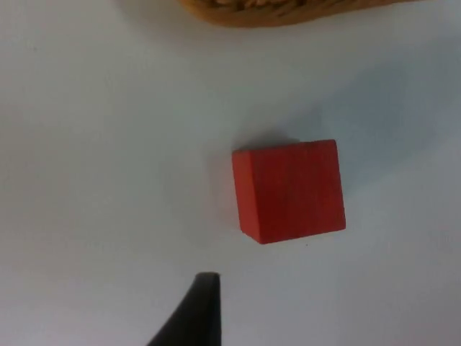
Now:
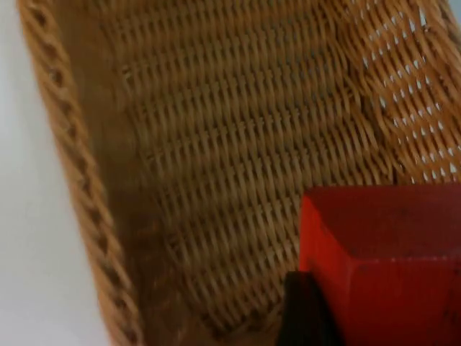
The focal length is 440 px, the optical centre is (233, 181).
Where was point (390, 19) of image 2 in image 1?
out of view
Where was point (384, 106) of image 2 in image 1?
out of view
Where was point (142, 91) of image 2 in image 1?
out of view
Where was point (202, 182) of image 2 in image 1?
out of view
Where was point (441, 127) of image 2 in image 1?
out of view
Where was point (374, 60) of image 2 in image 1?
out of view
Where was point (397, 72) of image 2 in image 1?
out of view
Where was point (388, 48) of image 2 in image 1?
out of view
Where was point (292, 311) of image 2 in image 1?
on the gripper
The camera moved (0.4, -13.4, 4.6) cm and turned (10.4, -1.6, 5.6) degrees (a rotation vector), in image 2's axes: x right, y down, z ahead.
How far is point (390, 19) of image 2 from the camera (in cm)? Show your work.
Match in image 1: out of view, so can't triangulate
Depth ≈ 23.9 cm
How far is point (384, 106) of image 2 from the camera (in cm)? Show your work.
Match in image 1: out of view, so can't triangulate
Depth ≈ 25.5 cm
